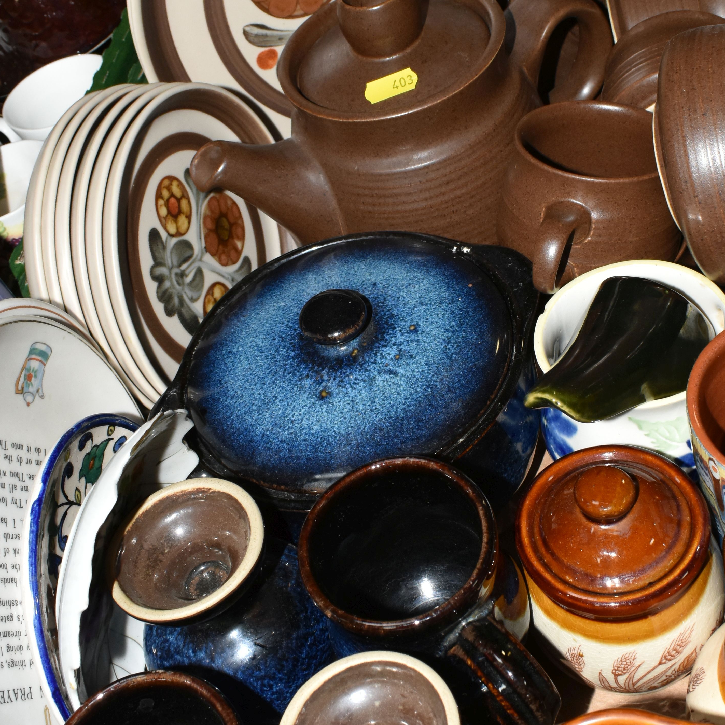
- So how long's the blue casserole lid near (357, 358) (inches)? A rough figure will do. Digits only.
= 7
